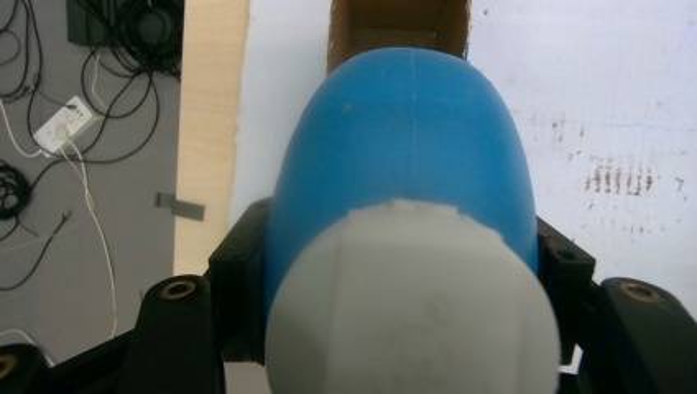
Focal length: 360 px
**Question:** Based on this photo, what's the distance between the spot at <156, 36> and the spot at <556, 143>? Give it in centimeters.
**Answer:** ~128.7 cm

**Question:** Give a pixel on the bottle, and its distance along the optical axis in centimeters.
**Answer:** <403, 155>, 7.1 cm

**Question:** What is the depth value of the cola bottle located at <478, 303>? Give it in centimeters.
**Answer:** cola bottle not found

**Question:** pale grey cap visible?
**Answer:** yes

